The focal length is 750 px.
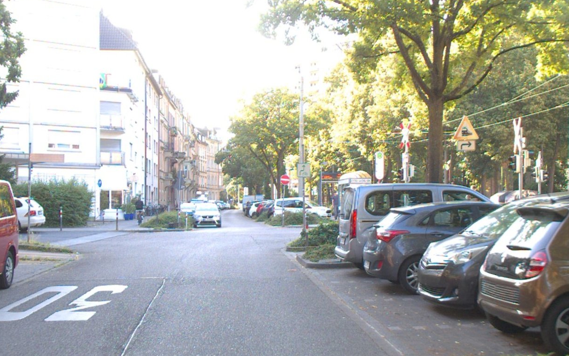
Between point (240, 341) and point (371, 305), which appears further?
point (371, 305)

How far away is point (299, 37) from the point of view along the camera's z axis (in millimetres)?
19496

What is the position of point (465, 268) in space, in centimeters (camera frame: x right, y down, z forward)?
(240, 116, 1013)

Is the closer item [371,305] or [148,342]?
[148,342]

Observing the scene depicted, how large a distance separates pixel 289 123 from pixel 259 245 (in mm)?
43292

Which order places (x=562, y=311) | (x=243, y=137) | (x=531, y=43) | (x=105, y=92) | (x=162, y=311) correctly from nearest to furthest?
(x=562, y=311), (x=162, y=311), (x=531, y=43), (x=105, y=92), (x=243, y=137)

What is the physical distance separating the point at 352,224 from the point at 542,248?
7740 millimetres

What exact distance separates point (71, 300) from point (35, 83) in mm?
45881

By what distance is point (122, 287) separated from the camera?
13338 millimetres

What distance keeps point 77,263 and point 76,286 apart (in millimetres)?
5114

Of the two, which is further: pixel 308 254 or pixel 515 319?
pixel 308 254

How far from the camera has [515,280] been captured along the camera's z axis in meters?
8.11

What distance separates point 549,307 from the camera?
7631mm

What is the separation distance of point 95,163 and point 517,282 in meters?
52.0

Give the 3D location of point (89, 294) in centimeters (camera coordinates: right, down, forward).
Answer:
(-332, 188, 1253)

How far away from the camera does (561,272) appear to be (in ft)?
25.1

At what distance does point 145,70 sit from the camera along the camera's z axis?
254ft

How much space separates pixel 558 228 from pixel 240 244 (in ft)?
57.6

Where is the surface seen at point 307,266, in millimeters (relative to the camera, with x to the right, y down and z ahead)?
(522, 1973, 17476)

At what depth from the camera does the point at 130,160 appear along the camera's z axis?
215ft

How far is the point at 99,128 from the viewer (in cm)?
5743

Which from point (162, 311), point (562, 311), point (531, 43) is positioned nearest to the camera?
point (562, 311)

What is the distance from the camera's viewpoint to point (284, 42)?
19.6 meters
